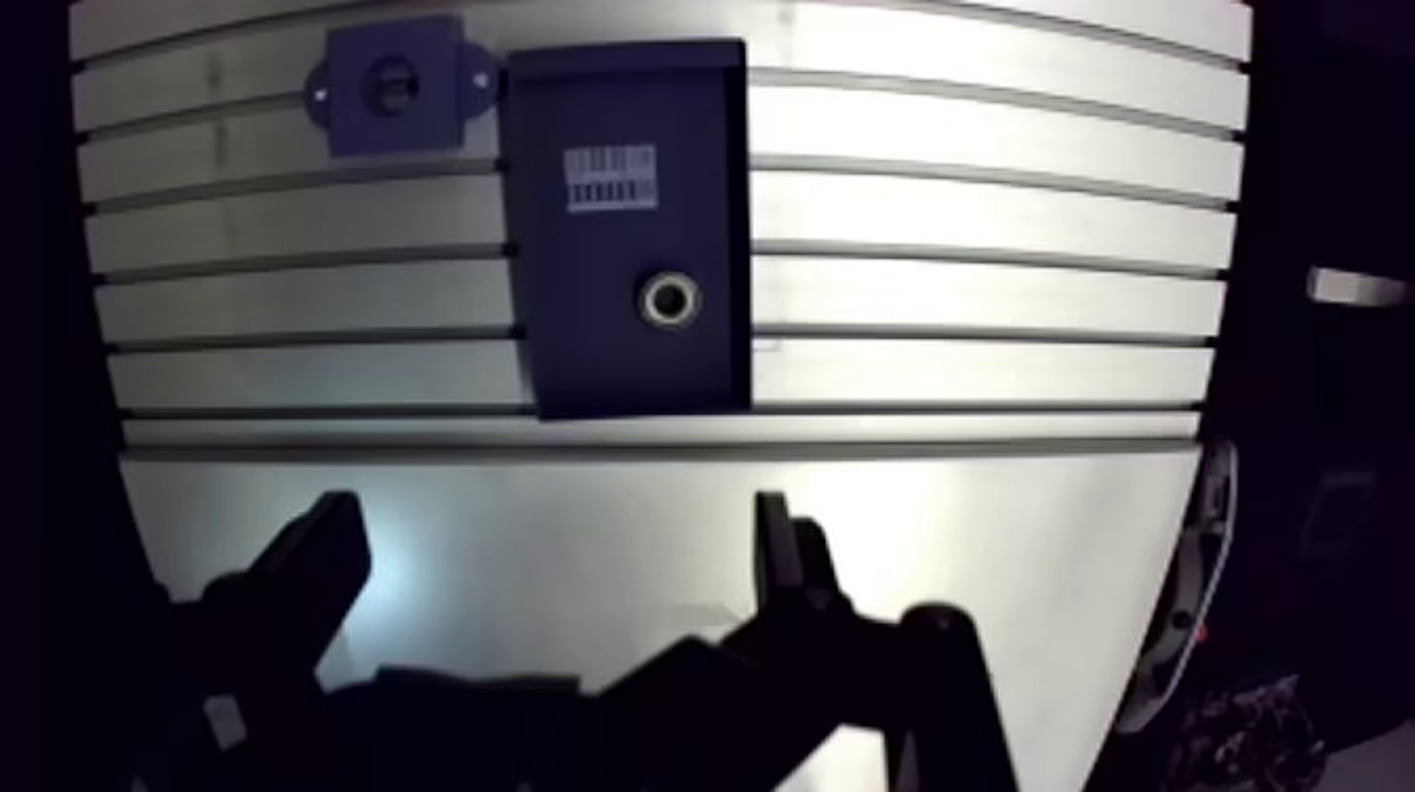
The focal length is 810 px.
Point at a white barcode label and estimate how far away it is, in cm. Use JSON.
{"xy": [611, 171], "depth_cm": 43.3}
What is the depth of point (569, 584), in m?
0.531
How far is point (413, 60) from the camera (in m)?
0.385
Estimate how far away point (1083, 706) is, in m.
0.605
